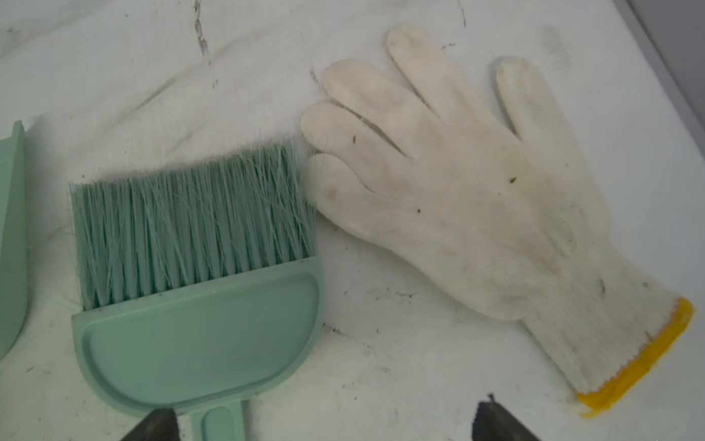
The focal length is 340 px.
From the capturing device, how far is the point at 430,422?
0.161m

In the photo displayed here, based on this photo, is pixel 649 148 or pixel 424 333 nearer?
pixel 424 333

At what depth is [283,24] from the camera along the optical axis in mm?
222

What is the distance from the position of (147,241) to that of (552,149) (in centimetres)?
22.6

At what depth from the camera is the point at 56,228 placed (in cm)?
17.0

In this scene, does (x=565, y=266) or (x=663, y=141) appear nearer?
(x=565, y=266)

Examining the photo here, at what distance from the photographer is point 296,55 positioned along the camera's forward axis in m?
0.216

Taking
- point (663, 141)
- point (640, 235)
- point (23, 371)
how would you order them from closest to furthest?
1. point (23, 371)
2. point (640, 235)
3. point (663, 141)

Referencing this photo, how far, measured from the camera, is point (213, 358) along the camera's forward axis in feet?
0.521

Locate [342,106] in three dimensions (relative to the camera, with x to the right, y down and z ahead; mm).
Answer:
(-7, -63, 206)

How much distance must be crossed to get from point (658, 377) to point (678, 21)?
0.258 m

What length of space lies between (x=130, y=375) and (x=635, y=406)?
0.238 metres

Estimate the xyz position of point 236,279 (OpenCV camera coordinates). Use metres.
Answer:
(-0.059, 0.028, 0.168)

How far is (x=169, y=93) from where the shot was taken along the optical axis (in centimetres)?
20.0

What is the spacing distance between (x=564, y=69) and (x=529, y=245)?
120 millimetres

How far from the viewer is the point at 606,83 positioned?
0.230 m

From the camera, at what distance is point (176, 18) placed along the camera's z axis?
217mm

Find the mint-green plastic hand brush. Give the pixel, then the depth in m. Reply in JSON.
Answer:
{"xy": [200, 334], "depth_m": 0.161}
